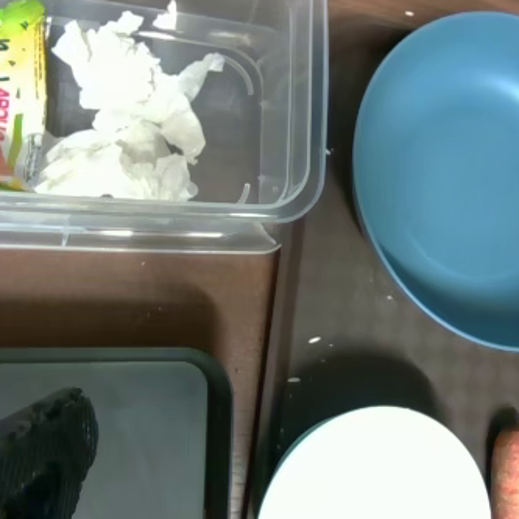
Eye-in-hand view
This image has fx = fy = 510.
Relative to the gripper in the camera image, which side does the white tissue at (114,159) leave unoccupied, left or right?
right
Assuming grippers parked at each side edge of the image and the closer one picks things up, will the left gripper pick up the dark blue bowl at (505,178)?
no
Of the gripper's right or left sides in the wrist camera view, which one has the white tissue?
left
